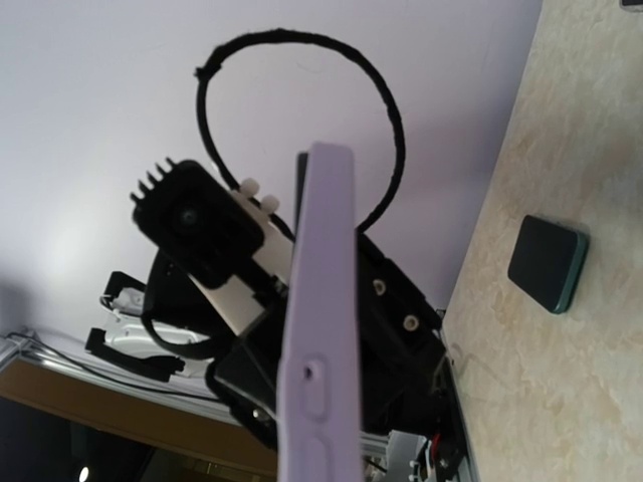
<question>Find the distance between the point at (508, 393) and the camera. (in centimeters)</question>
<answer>about 46.9 cm</answer>
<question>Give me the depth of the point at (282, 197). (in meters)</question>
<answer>about 0.797 m</answer>
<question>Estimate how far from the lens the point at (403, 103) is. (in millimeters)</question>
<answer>about 724 mm</answer>
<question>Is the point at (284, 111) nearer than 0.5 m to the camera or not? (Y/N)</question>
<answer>N</answer>
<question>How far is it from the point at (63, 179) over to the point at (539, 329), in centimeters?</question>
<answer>about 77.1 cm</answer>
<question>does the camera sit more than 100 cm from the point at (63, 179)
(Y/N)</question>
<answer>N</answer>
